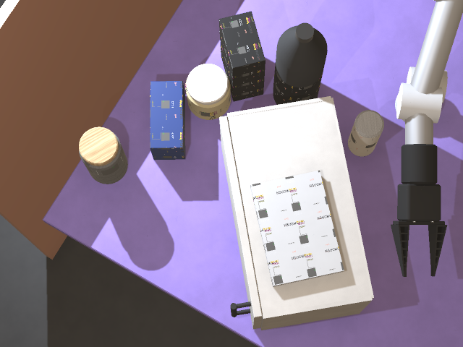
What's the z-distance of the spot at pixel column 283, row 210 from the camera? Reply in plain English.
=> The depth is 1.7 metres.
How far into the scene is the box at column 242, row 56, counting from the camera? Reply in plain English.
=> It's roughly 1.8 metres from the lens.
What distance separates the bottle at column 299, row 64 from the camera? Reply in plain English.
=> Close to 1.7 metres.
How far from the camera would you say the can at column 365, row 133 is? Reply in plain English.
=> Looks like 1.8 metres.
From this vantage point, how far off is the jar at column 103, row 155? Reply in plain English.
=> 1.8 metres or so.
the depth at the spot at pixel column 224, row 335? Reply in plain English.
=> Depth: 2.7 metres.
